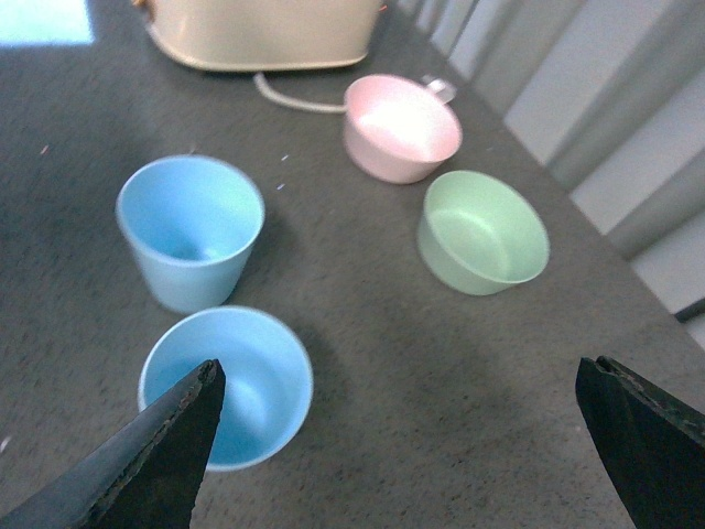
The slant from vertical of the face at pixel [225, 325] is 11°.
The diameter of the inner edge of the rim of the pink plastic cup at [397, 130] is 4.4 inches.
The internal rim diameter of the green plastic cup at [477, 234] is 4.5 inches.
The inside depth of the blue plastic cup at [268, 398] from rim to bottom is 3.1 inches.
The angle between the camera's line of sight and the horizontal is 52°.
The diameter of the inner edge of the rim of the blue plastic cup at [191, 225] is 2.8 inches.
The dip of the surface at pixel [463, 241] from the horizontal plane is 1°.
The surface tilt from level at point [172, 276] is 82°.
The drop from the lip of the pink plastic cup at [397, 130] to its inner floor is 1.6 inches.
